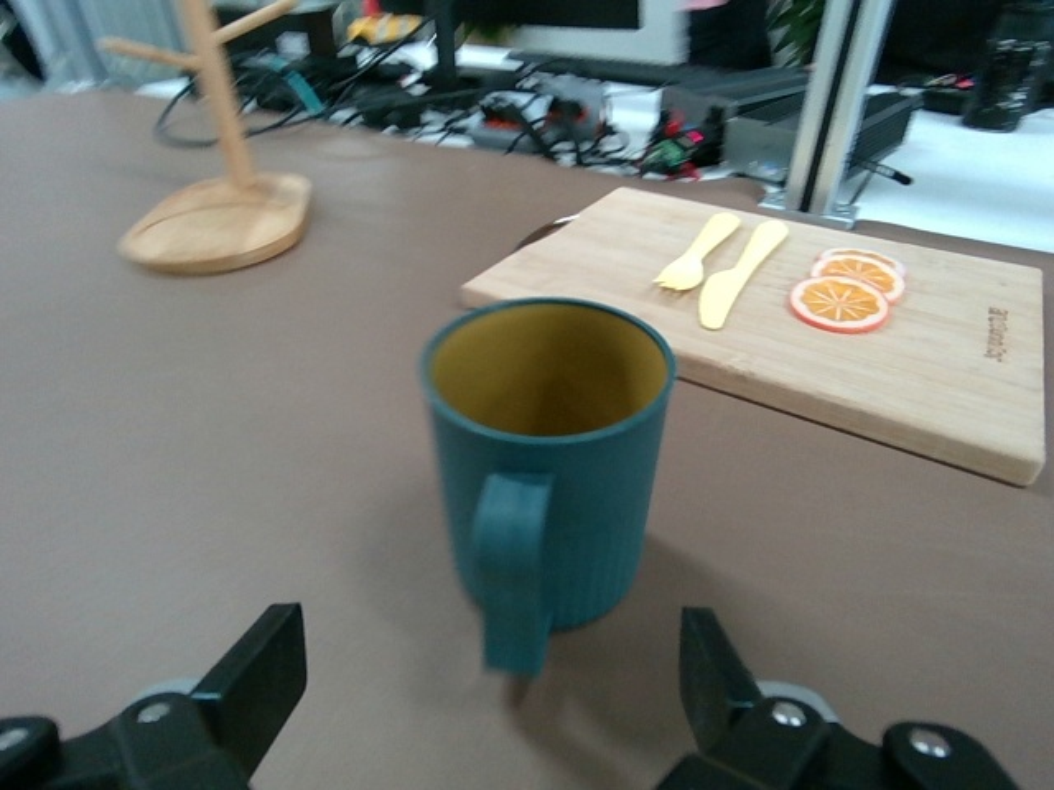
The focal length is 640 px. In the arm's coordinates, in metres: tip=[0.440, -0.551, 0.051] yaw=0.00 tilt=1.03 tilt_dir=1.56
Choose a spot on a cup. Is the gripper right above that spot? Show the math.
Cup: at (550, 461)
Going straight down, the gripper lands at: (500, 754)
Error right in the picture ≈ 0.016 m
Error up in the picture ≈ 0.040 m
Picture right, in the arm's axes = (cos(yaw), sin(yaw)) = (cos(0.00), sin(0.00)) = (1.000, 0.000)
Picture up, in the arm's axes = (-sin(yaw), cos(yaw)) = (0.000, 1.000)
Move = error right × picture right + error up × picture up = 0.016 × (1.000, 0.000) + 0.040 × (0.000, 1.000) = (0.016, 0.040) m
Target = tip + move = (0.440, -0.551) + (0.016, 0.040) = (0.456, -0.511) m
Length of the move = √(0.016² + 0.040²) = 0.043 m
Lined up (within 0.02 m)? 0.043 ≥ 0.02, so no
